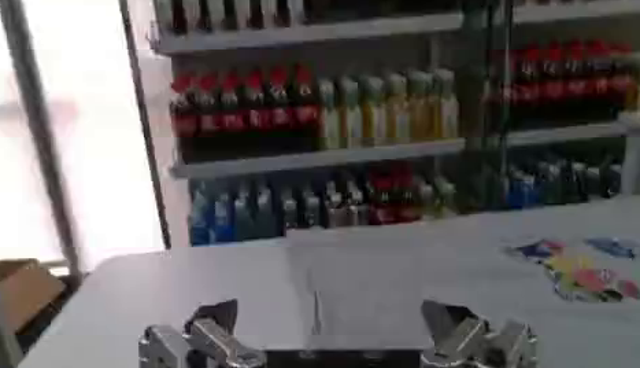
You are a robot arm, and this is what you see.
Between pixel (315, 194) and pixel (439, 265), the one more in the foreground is pixel (439, 265).
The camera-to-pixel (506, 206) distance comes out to 144 centimetres.
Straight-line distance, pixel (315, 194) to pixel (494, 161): 55 centimetres.
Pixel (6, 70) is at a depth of 178 centimetres.
